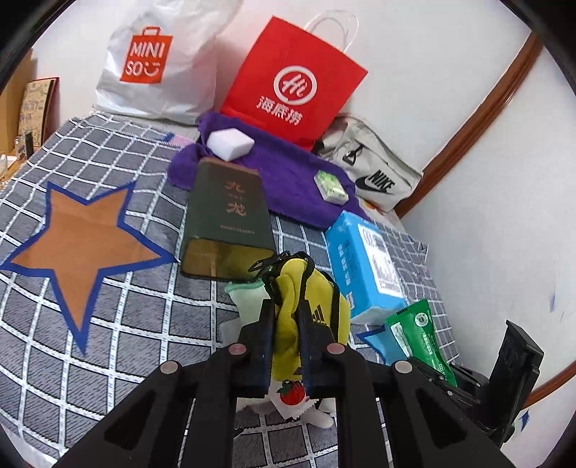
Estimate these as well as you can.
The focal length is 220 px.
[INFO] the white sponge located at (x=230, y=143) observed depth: 30.9 centimetres
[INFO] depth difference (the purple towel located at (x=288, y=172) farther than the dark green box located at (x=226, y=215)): 23.6 centimetres
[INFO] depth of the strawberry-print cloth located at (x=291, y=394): 14.8 centimetres
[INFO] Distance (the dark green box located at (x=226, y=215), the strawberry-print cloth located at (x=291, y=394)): 15.8 centimetres
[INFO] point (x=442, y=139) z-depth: 57.7 centimetres
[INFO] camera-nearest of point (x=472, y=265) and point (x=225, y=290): point (x=225, y=290)
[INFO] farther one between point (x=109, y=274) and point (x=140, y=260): point (x=140, y=260)
